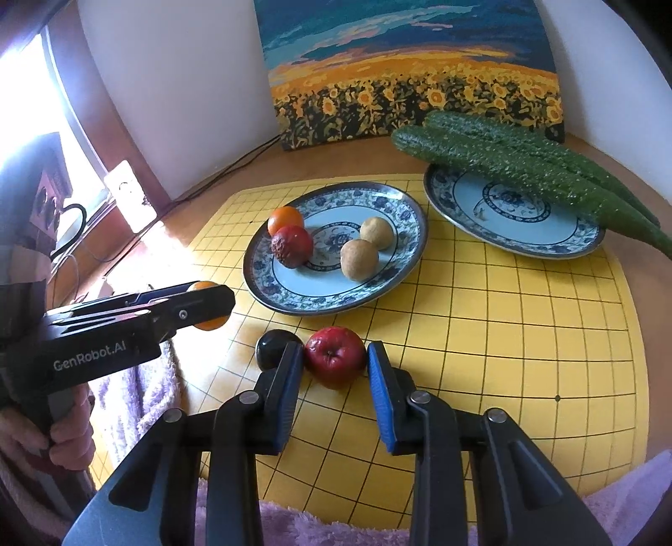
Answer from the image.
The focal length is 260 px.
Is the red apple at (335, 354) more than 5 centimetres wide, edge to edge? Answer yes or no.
no

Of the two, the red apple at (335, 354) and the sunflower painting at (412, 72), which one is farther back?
sunflower painting

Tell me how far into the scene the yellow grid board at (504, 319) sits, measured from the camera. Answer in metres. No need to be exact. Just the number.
0.13

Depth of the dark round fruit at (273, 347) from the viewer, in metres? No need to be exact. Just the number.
0.14

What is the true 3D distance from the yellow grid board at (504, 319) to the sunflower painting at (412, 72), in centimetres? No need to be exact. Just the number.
37

